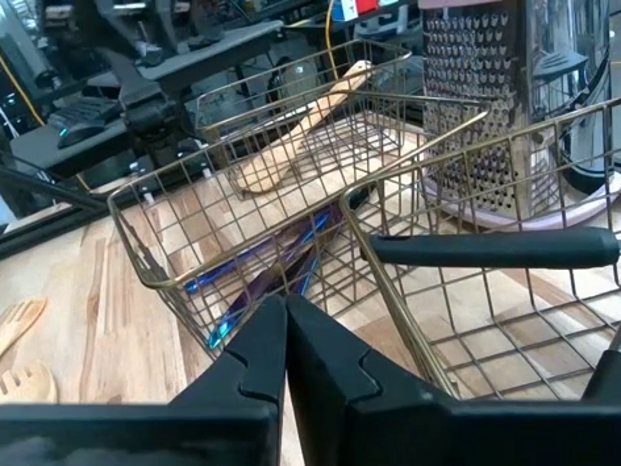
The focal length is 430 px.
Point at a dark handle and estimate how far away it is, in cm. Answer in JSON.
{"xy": [580, 248], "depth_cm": 19.6}
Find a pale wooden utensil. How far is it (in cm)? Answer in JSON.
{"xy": [265, 166], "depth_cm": 63.5}
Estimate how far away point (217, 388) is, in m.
0.061
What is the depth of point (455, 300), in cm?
32.7
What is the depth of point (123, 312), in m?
0.465
